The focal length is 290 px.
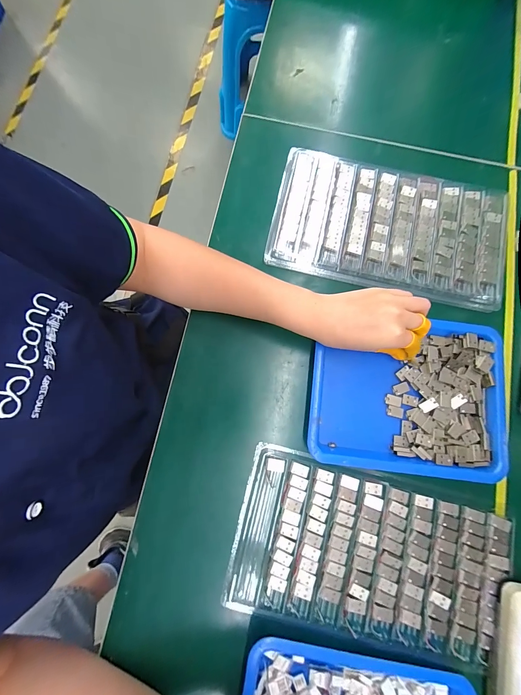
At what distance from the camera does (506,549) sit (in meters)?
0.308

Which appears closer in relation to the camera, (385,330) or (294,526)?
(385,330)

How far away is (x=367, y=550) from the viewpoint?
305 mm

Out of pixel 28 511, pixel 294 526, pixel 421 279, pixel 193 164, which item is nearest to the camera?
pixel 28 511

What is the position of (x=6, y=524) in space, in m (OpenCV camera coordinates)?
(-0.150, 0.104, 0.171)

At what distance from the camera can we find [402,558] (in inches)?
11.88

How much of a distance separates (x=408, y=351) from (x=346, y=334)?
87 mm

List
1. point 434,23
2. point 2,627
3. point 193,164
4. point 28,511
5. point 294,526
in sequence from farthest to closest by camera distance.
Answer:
point 193,164, point 434,23, point 294,526, point 2,627, point 28,511

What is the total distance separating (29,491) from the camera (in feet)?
0.598

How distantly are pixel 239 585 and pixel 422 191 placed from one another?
1.681 ft

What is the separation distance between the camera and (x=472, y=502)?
318 mm

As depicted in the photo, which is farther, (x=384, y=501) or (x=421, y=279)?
(x=421, y=279)

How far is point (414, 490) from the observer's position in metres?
0.318

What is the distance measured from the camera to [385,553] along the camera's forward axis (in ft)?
1.004

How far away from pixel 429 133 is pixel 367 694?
72.3cm

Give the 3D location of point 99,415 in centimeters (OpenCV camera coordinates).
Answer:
(-13.3, 5.6, 23.8)

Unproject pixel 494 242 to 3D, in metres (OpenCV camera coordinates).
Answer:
(0.298, -0.133, 0.361)

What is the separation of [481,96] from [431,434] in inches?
20.25

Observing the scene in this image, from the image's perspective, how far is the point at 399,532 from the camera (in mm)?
309

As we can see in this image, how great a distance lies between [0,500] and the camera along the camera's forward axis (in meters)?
0.165

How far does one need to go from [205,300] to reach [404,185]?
0.301 m

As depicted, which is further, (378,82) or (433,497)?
(378,82)

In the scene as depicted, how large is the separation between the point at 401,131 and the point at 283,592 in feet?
2.193
